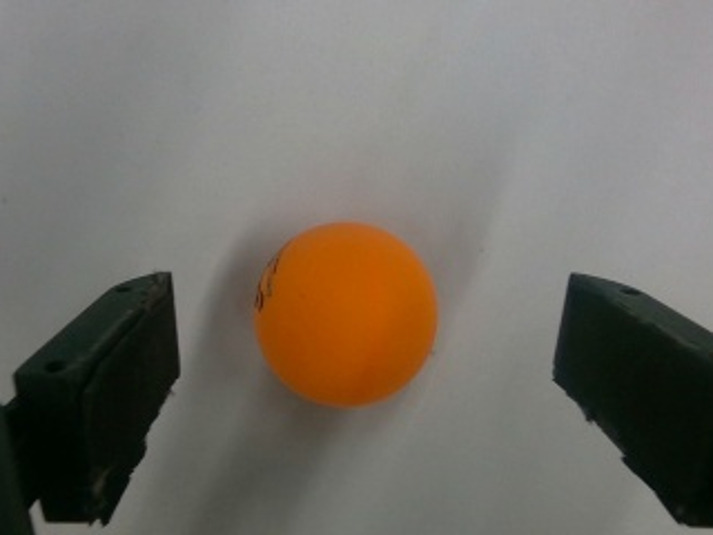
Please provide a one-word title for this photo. Ball
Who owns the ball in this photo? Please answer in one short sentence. The photo does not show who owns the ball.
how far away is the spot at column 428, row 513 from the camera in this shot
Tell me briefly. 5.7 in.
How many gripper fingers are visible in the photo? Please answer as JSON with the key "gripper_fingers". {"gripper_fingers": 2}
Need to know the nearer one: the spot at column 333, row 353 or the spot at column 567, row 130. Answer in a sentence. The closer one is the spot at column 333, row 353.
What depth does the camera see the orange ball near column 346, row 313 at? Tell me briefly. Around 3.8 in.
camera to the spot at column 542, row 79 distance pls
Tell me briefly. 5.4 in.
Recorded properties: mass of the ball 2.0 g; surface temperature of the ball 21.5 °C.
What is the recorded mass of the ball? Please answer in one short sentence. The recorded mass of the ball is 2.0 g.
